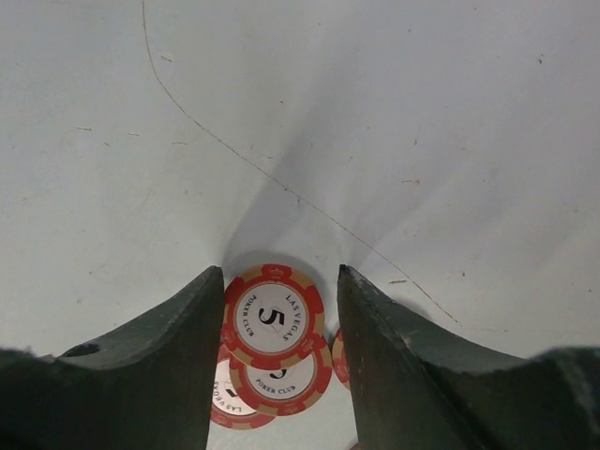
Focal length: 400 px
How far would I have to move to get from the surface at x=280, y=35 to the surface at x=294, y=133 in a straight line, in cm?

3.2

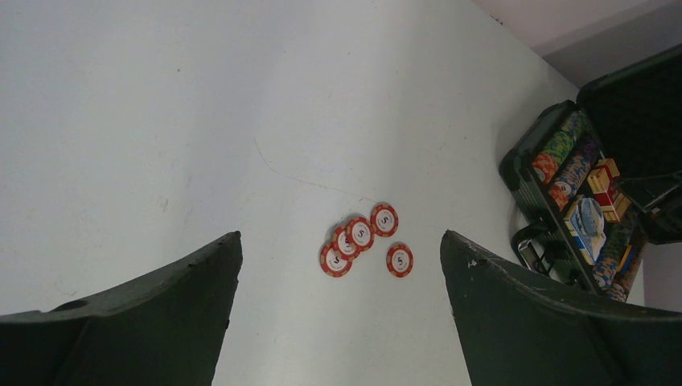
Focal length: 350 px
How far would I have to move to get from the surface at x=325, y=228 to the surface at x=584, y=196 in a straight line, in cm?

43.6

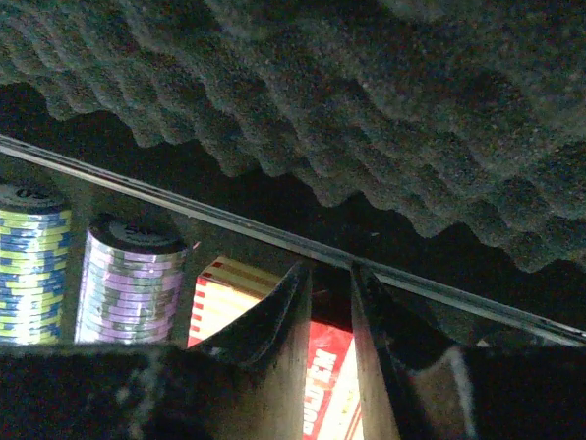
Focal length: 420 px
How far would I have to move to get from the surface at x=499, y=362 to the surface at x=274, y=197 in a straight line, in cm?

11.4

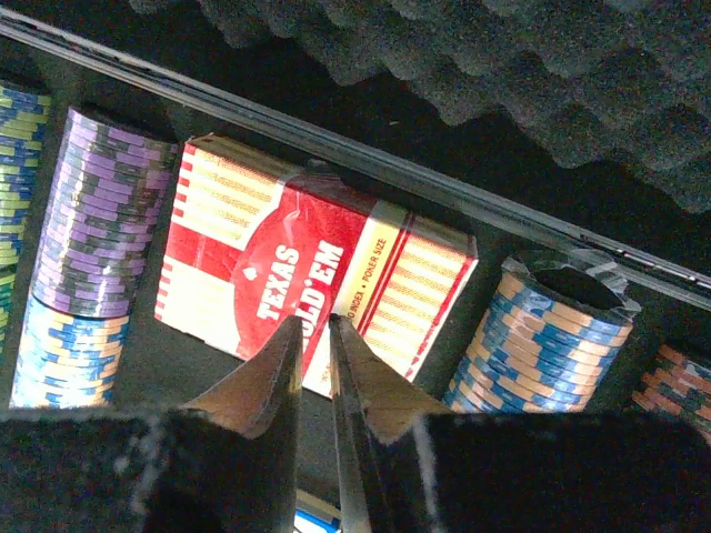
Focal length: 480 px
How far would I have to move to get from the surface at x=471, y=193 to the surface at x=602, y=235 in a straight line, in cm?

3.8

